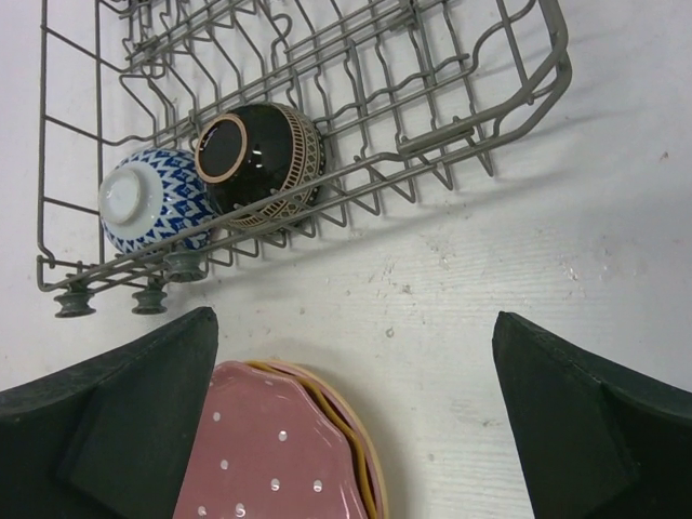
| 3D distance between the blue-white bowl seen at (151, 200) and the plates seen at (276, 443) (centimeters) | 22.3 |
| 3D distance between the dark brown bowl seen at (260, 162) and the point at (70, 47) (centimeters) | 44.5 |
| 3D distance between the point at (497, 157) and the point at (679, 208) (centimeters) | 11.5 |
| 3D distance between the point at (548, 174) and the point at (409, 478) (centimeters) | 22.6 |
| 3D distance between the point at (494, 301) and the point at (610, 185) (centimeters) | 10.3 |
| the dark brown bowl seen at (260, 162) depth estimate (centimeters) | 34.4 |
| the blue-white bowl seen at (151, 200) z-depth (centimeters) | 39.8 |
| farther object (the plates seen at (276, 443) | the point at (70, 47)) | point at (70, 47) |
